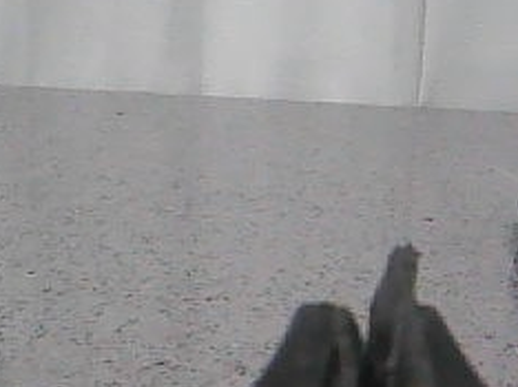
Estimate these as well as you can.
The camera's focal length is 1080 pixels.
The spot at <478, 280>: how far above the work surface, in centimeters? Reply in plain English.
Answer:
Its height is 0 cm.
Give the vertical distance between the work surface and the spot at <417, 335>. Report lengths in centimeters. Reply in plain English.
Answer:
Its height is 13 cm.
